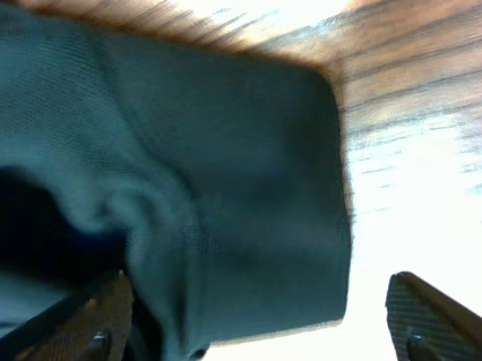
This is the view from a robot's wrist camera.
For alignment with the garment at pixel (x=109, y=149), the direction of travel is left.
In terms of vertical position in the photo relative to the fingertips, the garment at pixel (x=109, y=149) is further up.
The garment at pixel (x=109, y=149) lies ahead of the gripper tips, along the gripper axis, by 0.045 m.
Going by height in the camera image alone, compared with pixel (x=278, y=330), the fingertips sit higher.
